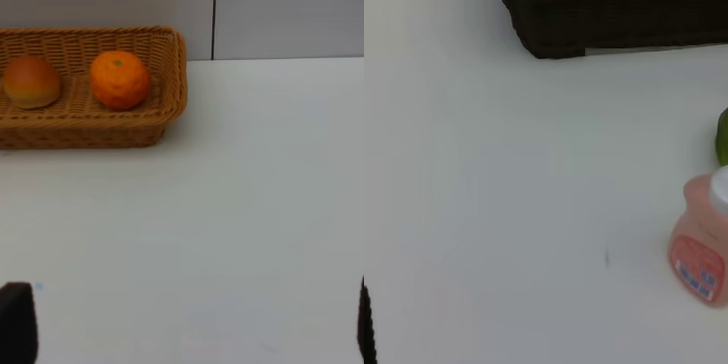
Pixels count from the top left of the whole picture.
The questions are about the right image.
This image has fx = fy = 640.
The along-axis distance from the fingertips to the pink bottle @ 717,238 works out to 20.2 cm.
